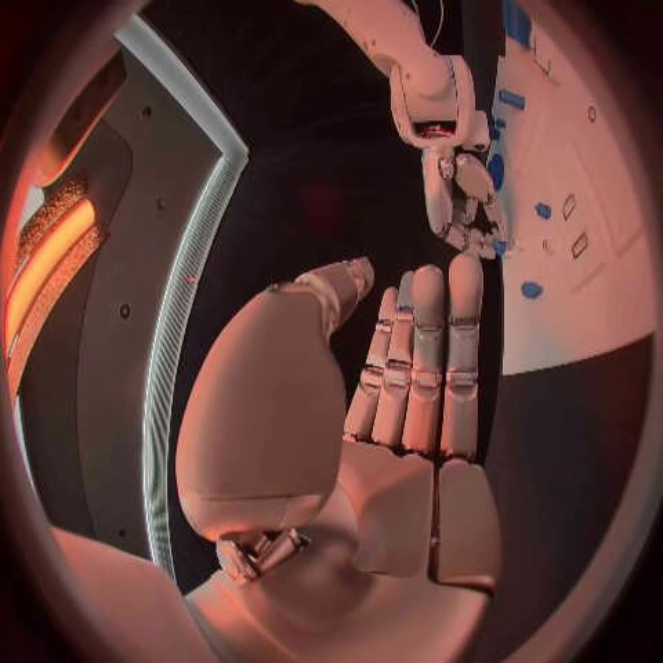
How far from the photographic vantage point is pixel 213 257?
121.0 cm

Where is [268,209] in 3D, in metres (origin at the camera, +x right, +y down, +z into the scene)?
(-0.420, -0.623, 1.051)

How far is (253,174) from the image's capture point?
121.3 centimetres

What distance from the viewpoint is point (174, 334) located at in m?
1.04

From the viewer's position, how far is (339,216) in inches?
33.42

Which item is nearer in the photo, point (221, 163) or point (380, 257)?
point (380, 257)

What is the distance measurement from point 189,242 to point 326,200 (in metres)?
1.07

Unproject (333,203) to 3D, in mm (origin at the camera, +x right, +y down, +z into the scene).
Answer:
(-7, -522, 871)

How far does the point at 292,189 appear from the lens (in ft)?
3.29

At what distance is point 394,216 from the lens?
2.442 ft

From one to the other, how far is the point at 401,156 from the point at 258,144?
133.2 centimetres

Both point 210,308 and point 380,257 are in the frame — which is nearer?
point 380,257

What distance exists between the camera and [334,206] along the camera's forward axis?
34.09 inches

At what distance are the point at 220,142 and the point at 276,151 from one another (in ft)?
1.83

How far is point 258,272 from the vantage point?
0.99 m

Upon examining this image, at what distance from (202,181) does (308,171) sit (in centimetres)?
93.4

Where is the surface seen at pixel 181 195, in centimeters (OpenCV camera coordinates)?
(-115.6, -82.3, 98.4)

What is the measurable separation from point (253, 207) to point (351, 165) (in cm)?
70.3

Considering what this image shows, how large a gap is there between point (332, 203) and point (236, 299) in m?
0.70

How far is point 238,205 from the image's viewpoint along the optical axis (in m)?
1.21
